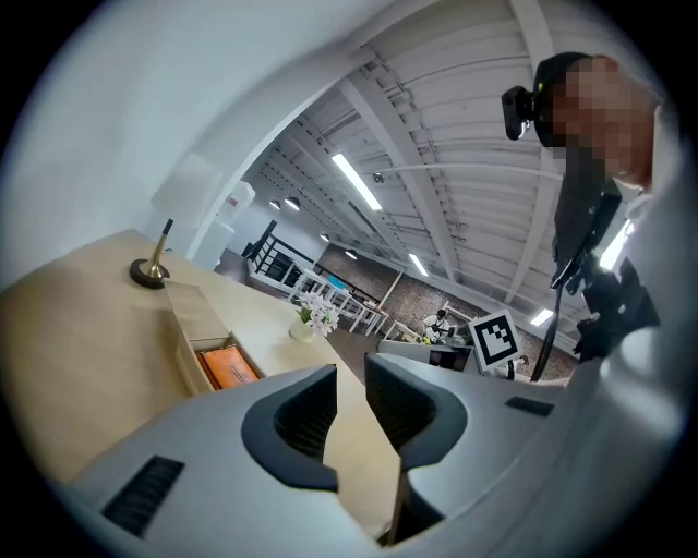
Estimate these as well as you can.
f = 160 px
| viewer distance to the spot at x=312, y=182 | 4.52 metres |
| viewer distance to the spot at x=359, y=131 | 1.99 metres |
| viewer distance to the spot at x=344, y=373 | 0.59 metres |
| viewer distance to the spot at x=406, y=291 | 4.98 metres |
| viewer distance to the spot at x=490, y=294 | 3.91 metres |
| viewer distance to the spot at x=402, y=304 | 4.89 metres |
